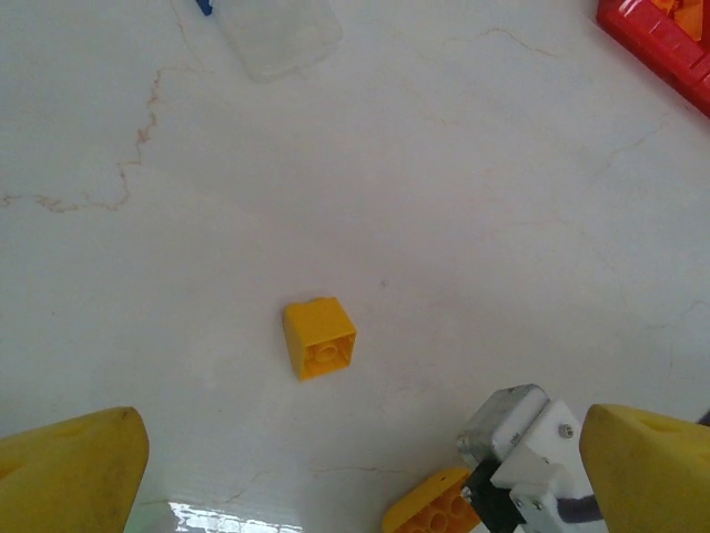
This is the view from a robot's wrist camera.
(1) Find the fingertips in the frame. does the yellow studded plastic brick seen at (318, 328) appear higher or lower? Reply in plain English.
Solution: In the frame, the yellow studded plastic brick seen at (318, 328) appears higher than the fingertips.
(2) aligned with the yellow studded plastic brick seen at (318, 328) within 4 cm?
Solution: nope
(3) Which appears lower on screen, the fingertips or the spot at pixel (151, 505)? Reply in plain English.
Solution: In the picture, the spot at pixel (151, 505) appears lower than the fingertips.
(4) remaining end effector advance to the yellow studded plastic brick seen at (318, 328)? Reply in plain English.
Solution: In the pointing direction, the distance still to close between the jaws and the yellow studded plastic brick seen at (318, 328) is 13.0 cm.
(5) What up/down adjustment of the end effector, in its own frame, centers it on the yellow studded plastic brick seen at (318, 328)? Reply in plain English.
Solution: The gripper's vertical error to the yellow studded plastic brick seen at (318, 328), expressed in its own frame, is 6.1 cm down.
